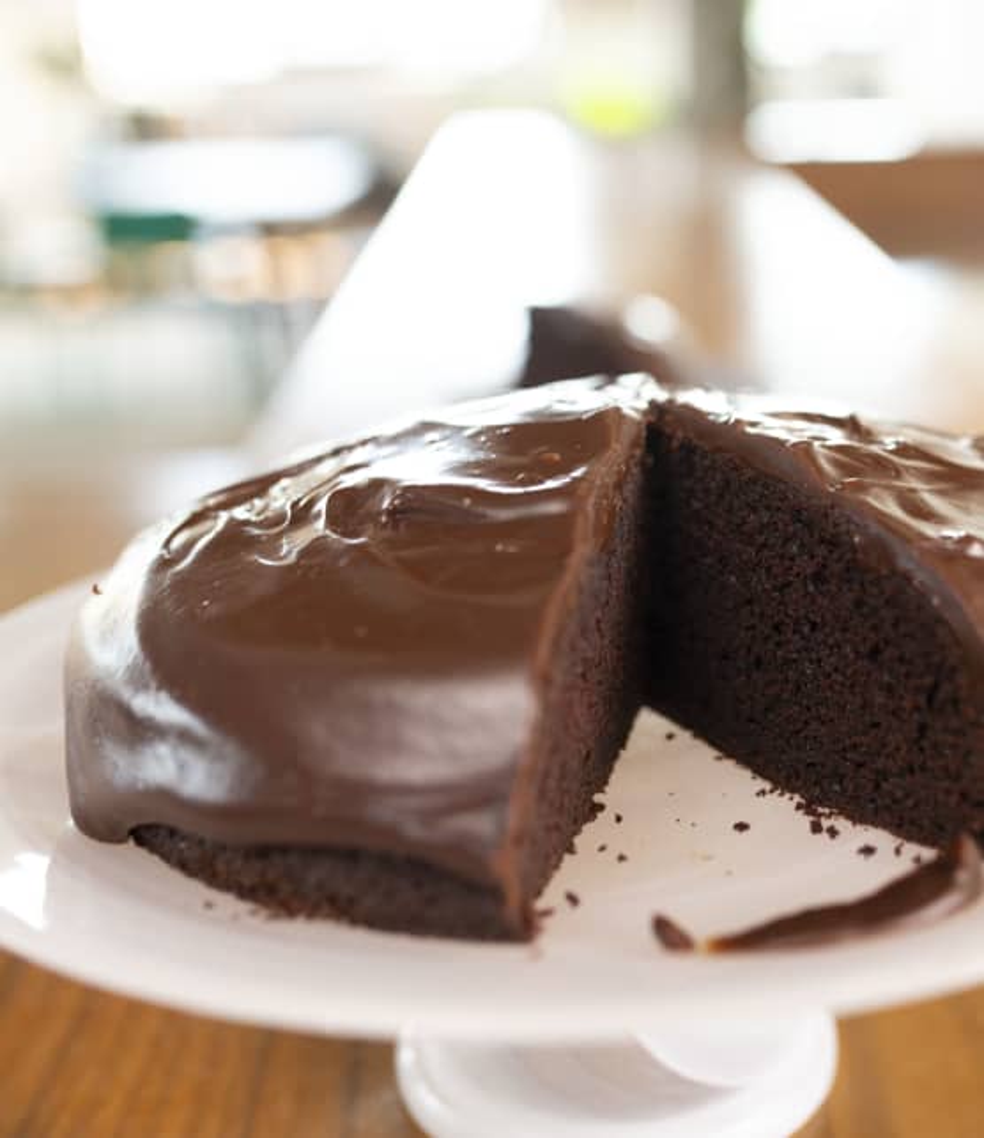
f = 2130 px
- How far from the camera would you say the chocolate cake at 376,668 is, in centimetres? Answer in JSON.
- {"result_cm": 42.7}
